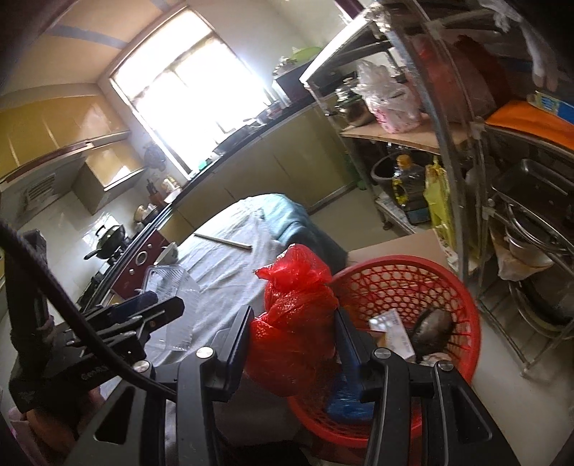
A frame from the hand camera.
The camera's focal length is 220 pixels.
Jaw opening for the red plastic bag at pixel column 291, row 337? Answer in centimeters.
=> around 3.9 centimeters
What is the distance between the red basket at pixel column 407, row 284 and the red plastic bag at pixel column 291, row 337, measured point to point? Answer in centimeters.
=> around 24.1 centimeters
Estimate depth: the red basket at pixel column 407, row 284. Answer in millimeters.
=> around 279 millimeters
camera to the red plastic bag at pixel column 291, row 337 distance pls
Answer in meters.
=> around 0.104 meters
